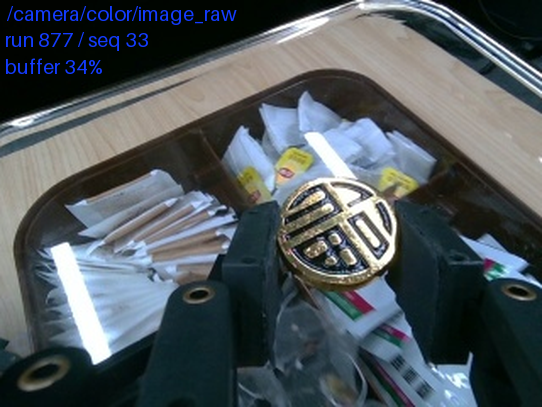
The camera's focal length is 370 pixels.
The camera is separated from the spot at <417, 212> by 0.090 meters.
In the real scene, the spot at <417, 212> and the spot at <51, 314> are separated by 0.194 meters, point to point.
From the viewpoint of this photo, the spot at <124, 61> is 1.095 meters away.
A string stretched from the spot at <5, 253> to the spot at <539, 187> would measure 0.416 meters.
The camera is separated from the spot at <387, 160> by 0.248 meters.
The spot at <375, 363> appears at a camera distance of 0.179 meters.
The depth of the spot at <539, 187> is 0.271 meters.
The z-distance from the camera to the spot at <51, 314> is 0.201 meters.
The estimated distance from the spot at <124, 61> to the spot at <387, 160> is 1.052 meters.
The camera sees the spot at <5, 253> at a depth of 0.298 meters.
